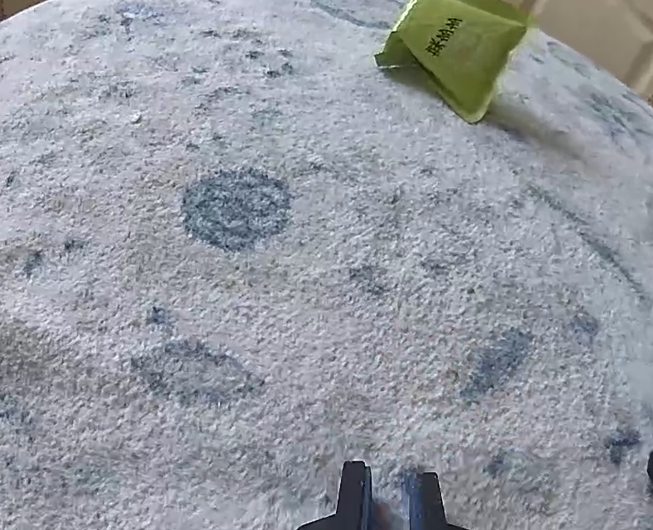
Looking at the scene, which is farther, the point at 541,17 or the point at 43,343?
the point at 541,17

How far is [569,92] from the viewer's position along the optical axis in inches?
13.33

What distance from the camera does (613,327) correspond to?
198 millimetres

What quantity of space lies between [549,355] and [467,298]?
39mm

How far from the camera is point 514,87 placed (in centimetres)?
32.0

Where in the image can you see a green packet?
(454, 41)

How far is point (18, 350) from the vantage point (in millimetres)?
131

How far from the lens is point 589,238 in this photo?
0.232 m

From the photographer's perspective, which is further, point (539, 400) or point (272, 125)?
point (272, 125)

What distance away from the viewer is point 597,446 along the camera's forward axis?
15.9 cm

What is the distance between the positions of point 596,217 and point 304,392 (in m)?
0.188

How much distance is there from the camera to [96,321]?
144mm

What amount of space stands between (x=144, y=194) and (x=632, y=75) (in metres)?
0.992

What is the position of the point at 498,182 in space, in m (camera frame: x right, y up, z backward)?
(0.084, 0.043, -0.243)

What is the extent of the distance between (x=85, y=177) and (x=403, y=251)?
12.8 cm

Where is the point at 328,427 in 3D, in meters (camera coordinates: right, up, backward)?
(0.000, -0.047, -0.145)

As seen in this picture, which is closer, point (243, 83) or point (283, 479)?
point (283, 479)

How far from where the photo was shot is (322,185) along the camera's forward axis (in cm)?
21.3
